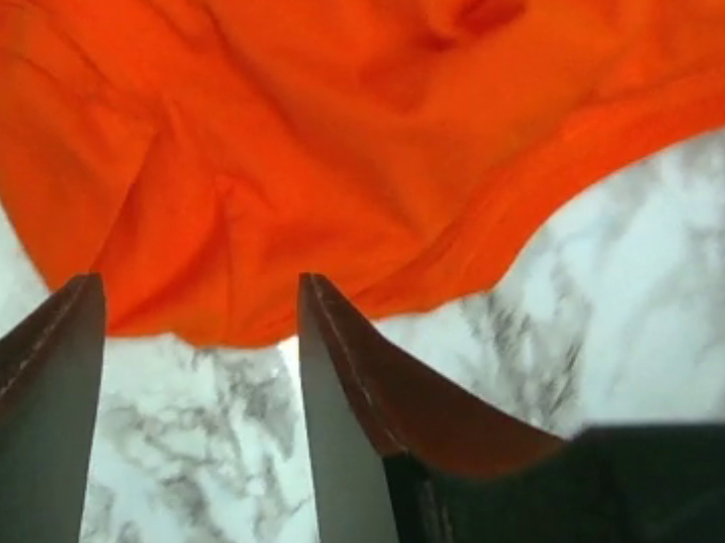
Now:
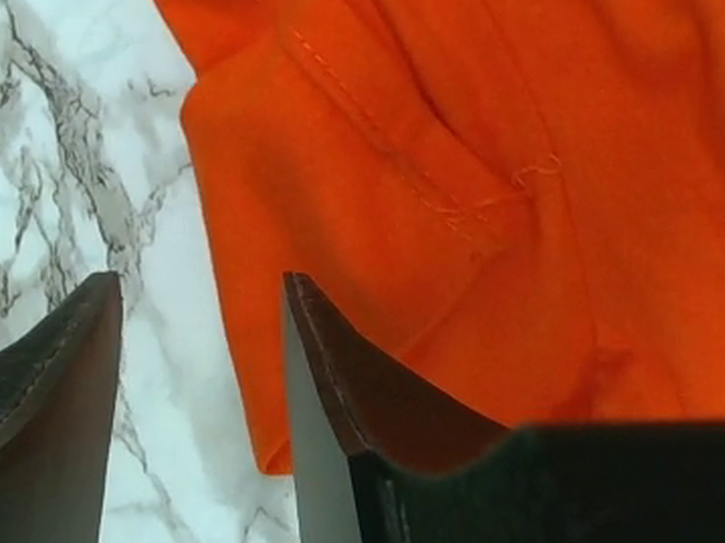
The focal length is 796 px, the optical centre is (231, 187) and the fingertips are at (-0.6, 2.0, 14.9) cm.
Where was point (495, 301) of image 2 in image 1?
[163, 176]
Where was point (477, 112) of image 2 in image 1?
[125, 77]
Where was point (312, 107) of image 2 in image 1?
[44, 88]
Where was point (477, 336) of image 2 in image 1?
[160, 195]
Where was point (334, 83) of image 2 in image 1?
[52, 73]
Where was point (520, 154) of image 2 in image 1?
[151, 94]
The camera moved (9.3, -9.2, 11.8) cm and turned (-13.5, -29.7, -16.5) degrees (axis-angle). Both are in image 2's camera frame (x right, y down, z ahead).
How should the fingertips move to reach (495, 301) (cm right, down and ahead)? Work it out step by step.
Same point in image 1: (163, 176)
Lens distortion: small
With the camera's turn undone = (163, 176) rotated by (13.5, 29.7, 16.5) degrees = (638, 16)
Parallax in y = 16 - 301 = -285 px
Pixels from centre = 16 - 187 = -171 px
Depth = (focal length * move down - pixels from centre * move ahead) / parallax = (796 * (-9.2) - (-171) * 11.8) / (-285) = (-7323.2 - (-2017.8)) / (-285) = -5305.4 / (-285) = 18.6 cm
Right of the camera = (x - centre x) * depth / focal length = (495 - 231) * 18.6 / 796 = 6.2 cm
Down from the camera = (y - centre y) * depth / focal length = (301 - 187) * 18.6 / 796 = 2.7 cm
Offset = (right, down, depth) - fingertips = (6.2, 2.7, 18.6) - (-0.6, 2.0, 14.9) = (6.8, 0.7, 3.7) cm
Is that point where the fingertips would close? no
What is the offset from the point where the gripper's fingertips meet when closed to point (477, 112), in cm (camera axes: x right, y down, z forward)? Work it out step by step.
Same point in image 1: (125, 77)
Lens distortion: small
With the camera's turn undone = (125, 77) rotated by (13.5, 29.7, 16.5) degrees = (632, -109)
Parallax in y = -109 - 112 = -221 px
Pixels from centre = -109 - 187 = -296 px
Depth = (focal length * move down - pixels from centre * move ahead) / parallax = (796 * (-9.2) - (-296) * 11.8) / (-221) = (-7323.2 - (-3492.8)) / (-221) = -3830.4 / (-221) = 17.3 cm
Right of the camera = (x - centre x) * depth / focal length = (477 - 231) * 17.3 / 796 = 5.3 cm
Down from the camera = (y - centre y) * depth / focal length = (112 - 187) * 17.3 / 796 = -1.6 cm
Offset = (right, down, depth) - fingertips = (5.3, -1.6, 17.3) - (-0.6, 2.0, 14.9) = (5.9, -3.6, 2.4) cm
Is that point where the fingertips would close? no
